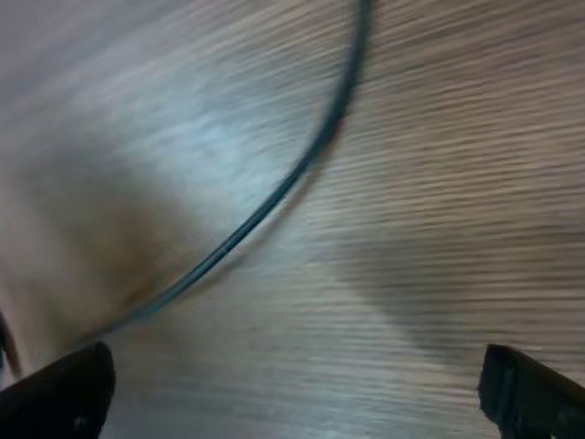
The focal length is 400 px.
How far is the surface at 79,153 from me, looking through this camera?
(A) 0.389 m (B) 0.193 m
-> (B)
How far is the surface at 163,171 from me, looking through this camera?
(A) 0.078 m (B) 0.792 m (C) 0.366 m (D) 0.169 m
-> (D)
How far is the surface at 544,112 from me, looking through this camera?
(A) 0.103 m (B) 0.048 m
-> (A)
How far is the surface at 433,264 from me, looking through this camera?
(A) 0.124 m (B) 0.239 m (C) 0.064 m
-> (A)
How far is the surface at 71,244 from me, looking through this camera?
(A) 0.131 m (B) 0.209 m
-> (B)
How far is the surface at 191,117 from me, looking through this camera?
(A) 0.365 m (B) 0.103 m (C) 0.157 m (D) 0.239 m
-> (C)
